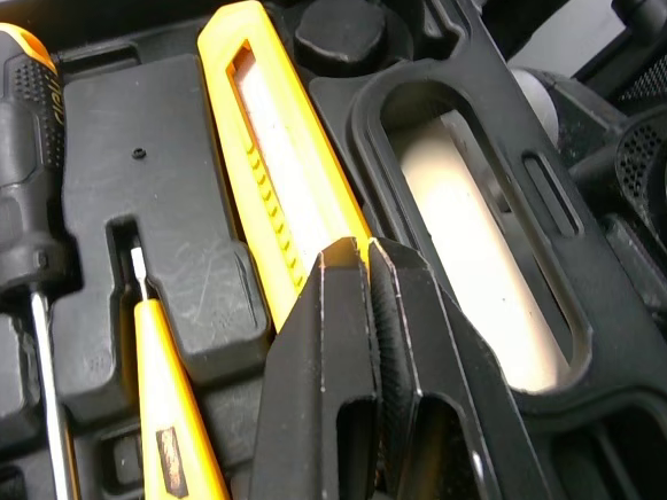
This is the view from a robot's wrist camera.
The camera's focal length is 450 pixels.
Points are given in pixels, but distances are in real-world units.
Please estimate how far point (38, 153) lies from point (97, 234).
1.3 inches
Taking depth into account, what's the distance between point (587, 310) and point (124, 46)?
6.8 inches
Which is nearer to the camera, would you say: point (202, 370) or point (124, 46)?
Point (202, 370)
